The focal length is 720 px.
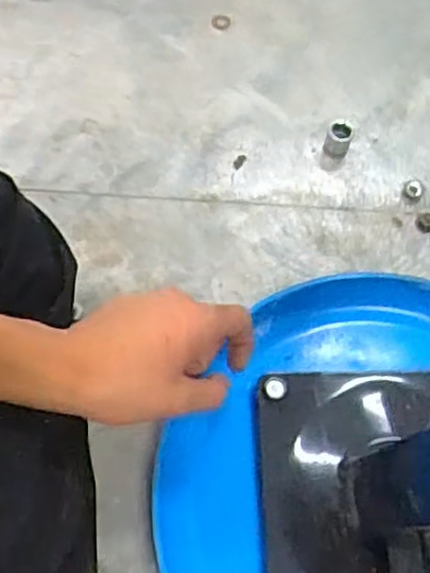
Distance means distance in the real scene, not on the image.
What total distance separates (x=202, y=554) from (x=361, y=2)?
0.477 meters

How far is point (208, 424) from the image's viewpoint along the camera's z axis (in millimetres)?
478

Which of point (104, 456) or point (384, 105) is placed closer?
point (104, 456)

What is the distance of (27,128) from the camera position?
568 mm

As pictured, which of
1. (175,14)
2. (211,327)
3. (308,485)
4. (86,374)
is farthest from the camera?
(175,14)

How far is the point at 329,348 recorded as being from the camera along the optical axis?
1.657ft

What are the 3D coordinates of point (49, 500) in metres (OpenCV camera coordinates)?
(-0.088, 0.113, 0.378)

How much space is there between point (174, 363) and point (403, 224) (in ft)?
0.826

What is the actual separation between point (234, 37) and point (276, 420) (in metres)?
0.339

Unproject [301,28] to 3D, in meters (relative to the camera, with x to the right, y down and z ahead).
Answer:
(0.074, -0.224, 0.618)

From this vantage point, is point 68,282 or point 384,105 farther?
point 384,105

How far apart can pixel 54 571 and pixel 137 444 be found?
0.385 feet

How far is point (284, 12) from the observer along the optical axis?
62.2 cm

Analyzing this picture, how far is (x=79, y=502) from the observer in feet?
1.324

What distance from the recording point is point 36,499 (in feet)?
1.214

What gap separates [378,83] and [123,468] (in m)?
0.379

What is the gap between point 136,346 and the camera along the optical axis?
0.381 metres

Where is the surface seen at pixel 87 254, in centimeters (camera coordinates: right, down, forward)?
(-9.6, -2.4, 53.3)

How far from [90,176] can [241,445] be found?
0.235 metres

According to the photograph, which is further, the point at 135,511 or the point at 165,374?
the point at 135,511

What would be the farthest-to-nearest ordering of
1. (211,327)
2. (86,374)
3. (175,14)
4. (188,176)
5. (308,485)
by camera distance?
(175,14), (188,176), (308,485), (211,327), (86,374)

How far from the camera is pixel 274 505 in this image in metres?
0.465

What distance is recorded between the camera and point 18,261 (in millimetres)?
405
